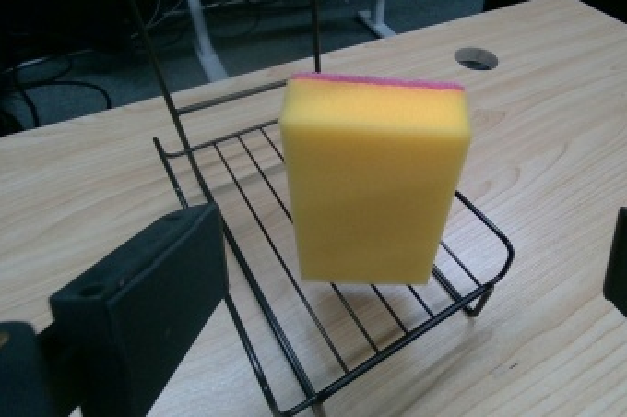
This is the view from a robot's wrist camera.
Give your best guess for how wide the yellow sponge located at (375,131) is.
Somewhere near 6.7 centimetres.
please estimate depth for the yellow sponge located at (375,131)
I'd say 14.5 centimetres.
